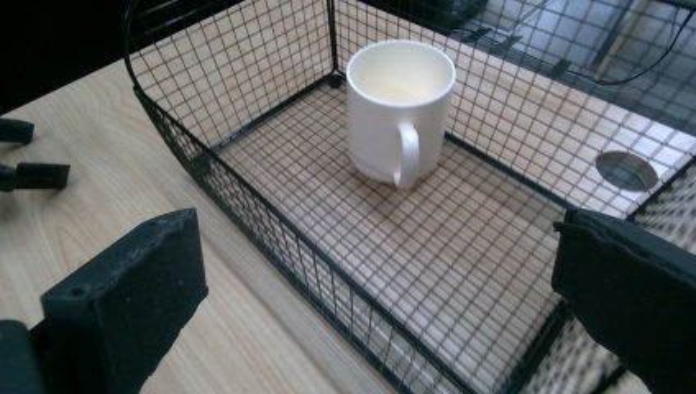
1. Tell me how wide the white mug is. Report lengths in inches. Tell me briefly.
Approximately 2.8in.
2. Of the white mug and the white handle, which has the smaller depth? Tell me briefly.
That's the white handle.
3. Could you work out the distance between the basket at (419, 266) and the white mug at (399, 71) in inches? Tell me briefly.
The distance is about 6.5in.
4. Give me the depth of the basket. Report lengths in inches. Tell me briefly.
Depth: 10.7in.
